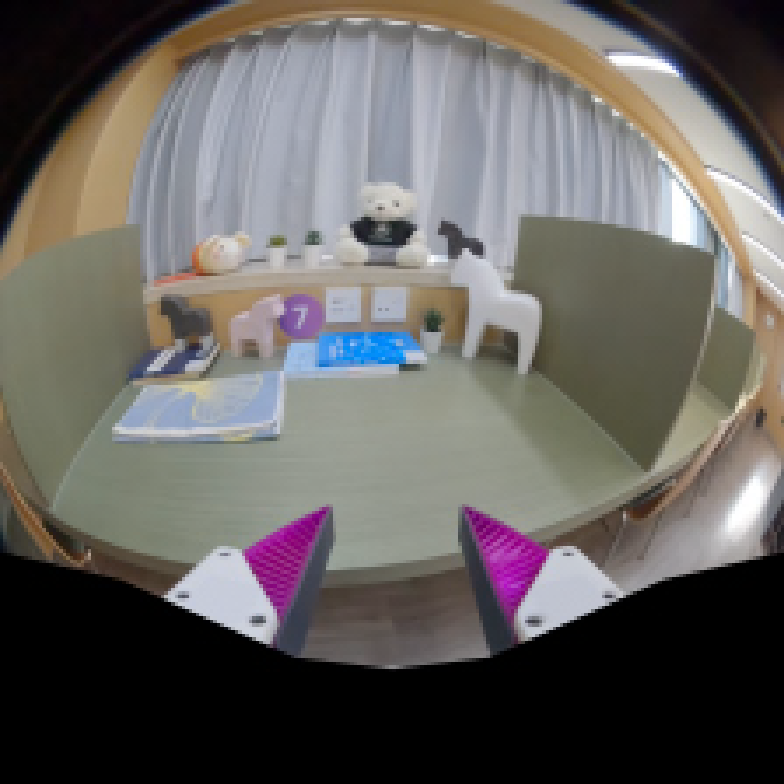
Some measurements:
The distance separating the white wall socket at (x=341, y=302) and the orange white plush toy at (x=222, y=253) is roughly 13.9 in.
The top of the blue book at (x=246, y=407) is 0.8 in above the tabletop.
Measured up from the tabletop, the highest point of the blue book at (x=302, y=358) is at 0.7 in.
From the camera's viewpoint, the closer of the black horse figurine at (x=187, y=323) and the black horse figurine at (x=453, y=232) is the black horse figurine at (x=187, y=323).
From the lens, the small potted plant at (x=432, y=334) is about 29.4 in away.
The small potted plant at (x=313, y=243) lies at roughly 28.6 in from the camera.
